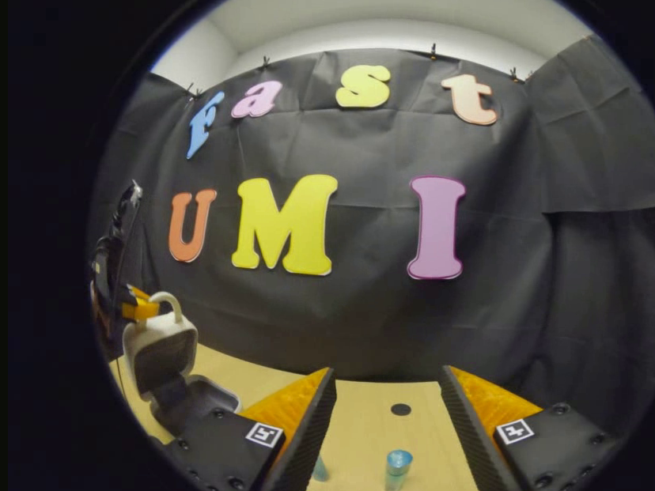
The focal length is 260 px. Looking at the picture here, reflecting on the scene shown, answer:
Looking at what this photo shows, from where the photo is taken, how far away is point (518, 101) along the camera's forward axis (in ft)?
2.218

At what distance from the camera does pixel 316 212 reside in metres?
0.797

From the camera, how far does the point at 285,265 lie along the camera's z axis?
0.811 meters

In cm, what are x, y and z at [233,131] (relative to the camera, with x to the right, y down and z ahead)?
(-39.7, -51.9, 90.5)

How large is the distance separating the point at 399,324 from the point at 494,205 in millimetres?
522

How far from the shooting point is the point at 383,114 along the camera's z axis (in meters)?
0.772

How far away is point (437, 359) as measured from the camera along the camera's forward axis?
2.271 ft

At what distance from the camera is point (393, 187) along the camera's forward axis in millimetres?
747

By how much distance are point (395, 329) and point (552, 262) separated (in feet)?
1.978

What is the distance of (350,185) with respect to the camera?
30.65 inches

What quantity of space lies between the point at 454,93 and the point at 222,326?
4.251 ft

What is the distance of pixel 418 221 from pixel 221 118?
94.9 cm

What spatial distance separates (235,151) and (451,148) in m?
0.760

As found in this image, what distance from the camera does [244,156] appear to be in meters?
0.876

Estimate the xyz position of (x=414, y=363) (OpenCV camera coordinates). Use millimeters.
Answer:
(263, 422, 711)

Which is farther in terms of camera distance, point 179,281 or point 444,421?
point 179,281

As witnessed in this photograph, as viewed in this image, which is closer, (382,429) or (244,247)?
(382,429)

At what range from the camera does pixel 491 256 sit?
67.5cm

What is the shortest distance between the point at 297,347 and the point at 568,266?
97.2cm

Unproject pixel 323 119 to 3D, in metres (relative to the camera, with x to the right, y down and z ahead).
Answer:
(-0.040, -0.502, 0.822)

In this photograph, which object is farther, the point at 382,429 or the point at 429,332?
the point at 429,332
